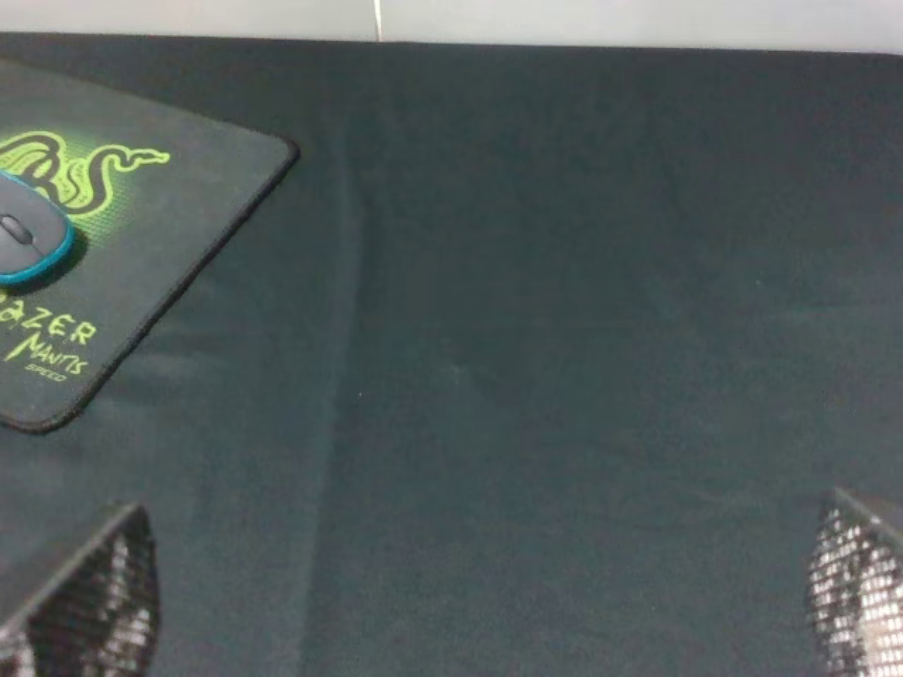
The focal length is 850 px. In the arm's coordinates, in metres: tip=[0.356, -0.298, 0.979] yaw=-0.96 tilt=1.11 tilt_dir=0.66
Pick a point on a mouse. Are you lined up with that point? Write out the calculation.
Mouse: at (35, 229)
Where the gripper would land if lowered straight down: below the picture
Error right in the picture ≈ -0.253 m
Error up in the picture ≈ 0.305 m
Picture right, in the arm's axes = (cos(yaw), sin(yaw)) = (cos(-0.96), sin(-0.96)) = (0.574, -0.819)
Picture up, in the arm's axes = (-sin(yaw), cos(yaw)) = (0.819, 0.574)
Move = error right * picture right + error up * picture up = -0.253 * (0.574, -0.819) + 0.305 * (0.819, 0.574) = (0.105, 0.382) m
Goal = tip + move = (0.356, -0.298) + (0.105, 0.382) = (0.461, 0.084) m
Distance to move = sqrt(0.105^2 + 0.382^2) = 0.396 m
Lined up (within 0.02 m)? 0.396 >= 0.02, so no
